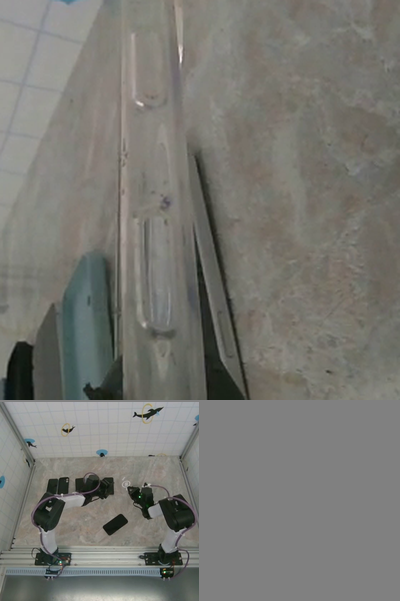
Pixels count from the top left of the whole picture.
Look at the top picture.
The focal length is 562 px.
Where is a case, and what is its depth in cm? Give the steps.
Location: (152, 194)
Endpoints: (119, 225), (189, 220)
Apparent span = √((189 - 119)² + (225 - 220)²) = 70 px
Real span ≈ 1.2 cm
Depth = focal length × real span / apparent span = 562 × 1.2 / 70 = 9.6 cm
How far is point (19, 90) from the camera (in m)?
0.56
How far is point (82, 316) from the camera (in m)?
0.38
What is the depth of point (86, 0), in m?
0.47
